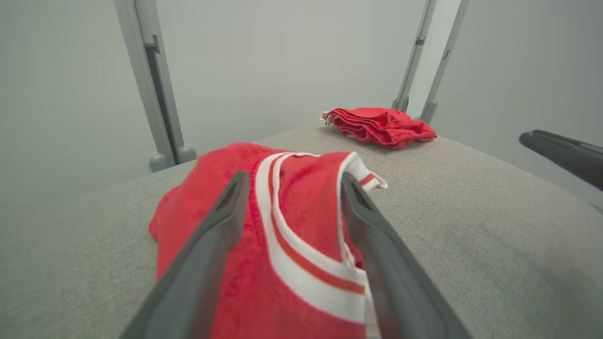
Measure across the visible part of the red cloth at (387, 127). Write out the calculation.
Actual size ≈ 20.7 cm
Edges: (324, 112), (433, 138)
Apparent size = √((433 - 324)² + (138 - 112)²) = 112 px
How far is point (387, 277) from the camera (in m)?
0.061
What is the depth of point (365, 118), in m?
0.378
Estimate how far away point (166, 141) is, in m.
0.558
